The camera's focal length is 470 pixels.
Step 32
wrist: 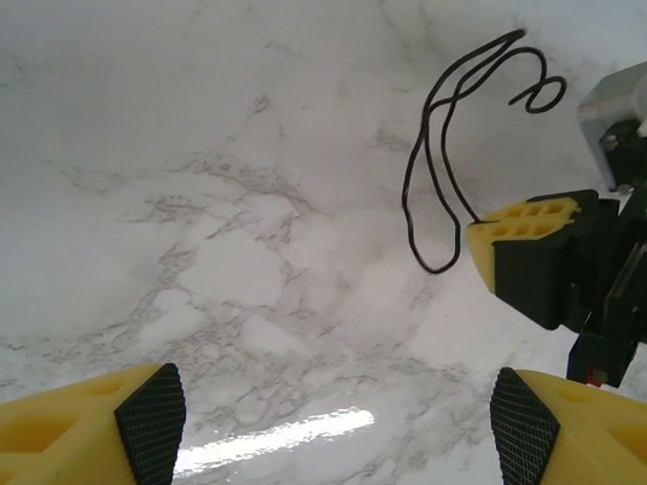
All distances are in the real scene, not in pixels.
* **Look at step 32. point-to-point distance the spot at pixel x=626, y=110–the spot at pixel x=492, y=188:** 19.3 cm
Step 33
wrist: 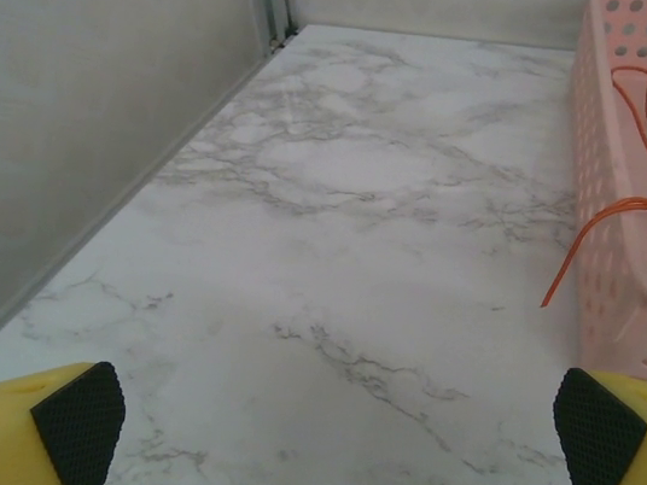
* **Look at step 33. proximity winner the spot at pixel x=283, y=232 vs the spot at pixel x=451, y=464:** The spot at pixel x=451, y=464
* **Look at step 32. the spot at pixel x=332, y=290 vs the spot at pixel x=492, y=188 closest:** The spot at pixel x=332, y=290
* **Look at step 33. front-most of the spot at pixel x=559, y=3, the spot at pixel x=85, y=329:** The spot at pixel x=85, y=329
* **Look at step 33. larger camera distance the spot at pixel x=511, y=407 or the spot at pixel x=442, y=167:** The spot at pixel x=442, y=167
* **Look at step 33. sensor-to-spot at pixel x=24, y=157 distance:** 30.3 cm
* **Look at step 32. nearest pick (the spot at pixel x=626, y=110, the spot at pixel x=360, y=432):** The spot at pixel x=626, y=110
